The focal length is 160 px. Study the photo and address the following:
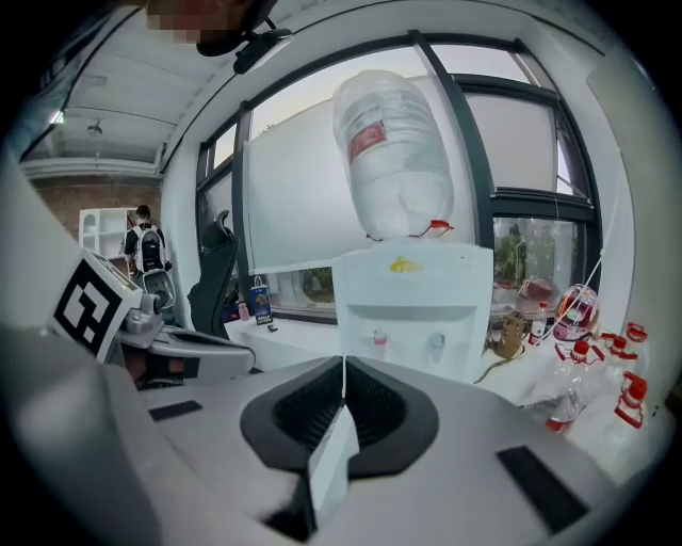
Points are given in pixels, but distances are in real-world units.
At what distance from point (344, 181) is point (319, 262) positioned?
1.766ft

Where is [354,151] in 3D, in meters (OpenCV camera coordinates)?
(0.025, -0.288, 0.321)

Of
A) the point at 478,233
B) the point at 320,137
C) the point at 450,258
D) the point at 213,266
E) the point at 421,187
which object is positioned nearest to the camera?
the point at 450,258

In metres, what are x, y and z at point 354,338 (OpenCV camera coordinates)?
(0.024, 0.140, 0.346)

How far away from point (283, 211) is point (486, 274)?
1.215 meters

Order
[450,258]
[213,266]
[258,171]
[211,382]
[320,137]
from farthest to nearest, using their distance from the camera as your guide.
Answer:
[258,171]
[320,137]
[213,266]
[450,258]
[211,382]

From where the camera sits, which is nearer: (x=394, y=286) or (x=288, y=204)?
(x=394, y=286)

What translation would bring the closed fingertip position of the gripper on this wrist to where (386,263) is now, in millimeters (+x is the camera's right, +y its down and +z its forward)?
(81, -74, 166)

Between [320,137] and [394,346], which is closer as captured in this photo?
[394,346]

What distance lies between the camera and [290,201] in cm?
106.7

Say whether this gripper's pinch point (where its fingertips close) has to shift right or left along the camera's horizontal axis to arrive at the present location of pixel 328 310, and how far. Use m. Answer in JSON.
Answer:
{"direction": "left", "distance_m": 0.097}

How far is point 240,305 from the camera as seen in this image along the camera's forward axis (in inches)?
46.99

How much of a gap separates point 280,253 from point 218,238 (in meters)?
0.491

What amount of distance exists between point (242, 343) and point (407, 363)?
46.81 inches

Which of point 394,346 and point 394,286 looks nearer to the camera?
point 394,286

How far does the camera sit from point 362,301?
302mm

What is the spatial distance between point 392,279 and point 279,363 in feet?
3.120

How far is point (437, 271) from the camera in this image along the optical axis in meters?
0.241

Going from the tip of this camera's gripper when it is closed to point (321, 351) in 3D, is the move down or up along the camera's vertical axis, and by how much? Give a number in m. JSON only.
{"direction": "down", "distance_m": 0.319}

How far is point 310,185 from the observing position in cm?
98.2

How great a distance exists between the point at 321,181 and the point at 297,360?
3.590 feet

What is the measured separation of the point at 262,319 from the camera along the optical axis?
1114 mm

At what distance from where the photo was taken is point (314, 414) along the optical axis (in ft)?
0.227

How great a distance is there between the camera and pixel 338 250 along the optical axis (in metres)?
0.997

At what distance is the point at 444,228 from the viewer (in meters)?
0.301

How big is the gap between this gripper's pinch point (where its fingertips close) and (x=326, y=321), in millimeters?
980

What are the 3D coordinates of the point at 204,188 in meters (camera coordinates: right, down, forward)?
(-1.674, -1.054, 1.435)
